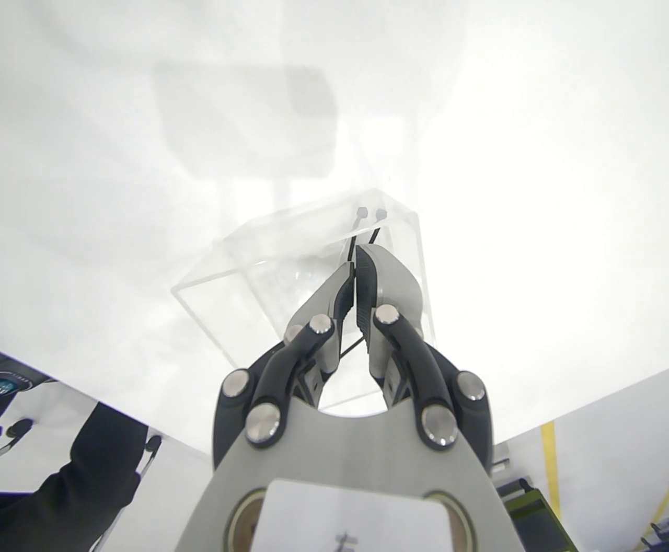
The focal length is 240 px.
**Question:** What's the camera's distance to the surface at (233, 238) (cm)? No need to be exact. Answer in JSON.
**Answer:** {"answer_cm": 12}

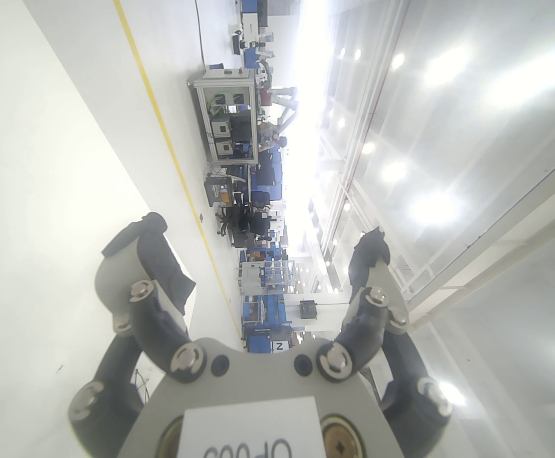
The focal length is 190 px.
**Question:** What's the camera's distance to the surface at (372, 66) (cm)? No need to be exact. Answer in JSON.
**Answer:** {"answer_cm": 415}

